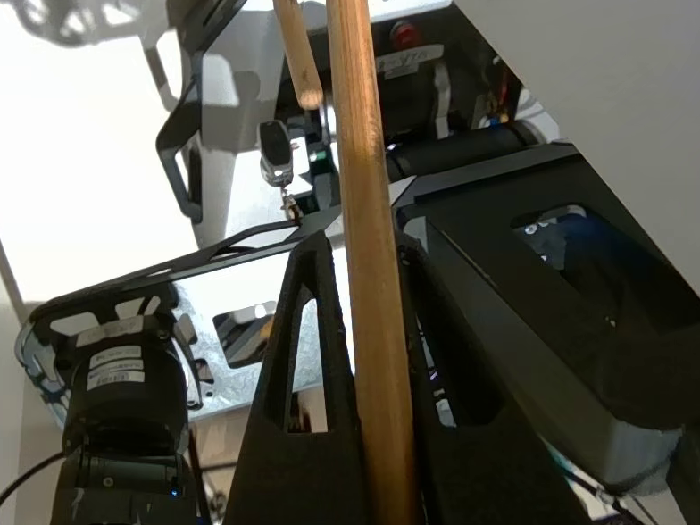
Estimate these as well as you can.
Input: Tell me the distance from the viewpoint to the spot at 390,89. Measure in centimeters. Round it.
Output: That's 69 cm.
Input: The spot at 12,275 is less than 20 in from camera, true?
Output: no
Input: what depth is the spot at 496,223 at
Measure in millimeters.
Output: Depth: 432 mm.
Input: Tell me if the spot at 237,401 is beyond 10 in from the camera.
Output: yes
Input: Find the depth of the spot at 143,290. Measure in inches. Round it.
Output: Looks like 17 in.
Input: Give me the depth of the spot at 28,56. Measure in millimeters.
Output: Maybe 752 mm.
